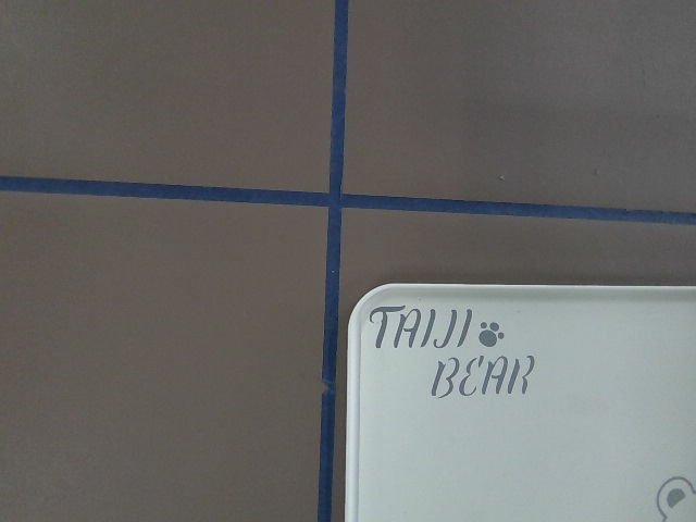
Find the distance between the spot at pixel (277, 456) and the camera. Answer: 0.364m.
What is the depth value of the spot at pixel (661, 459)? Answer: 0.405m.
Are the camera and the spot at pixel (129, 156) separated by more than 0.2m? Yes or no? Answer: Yes.
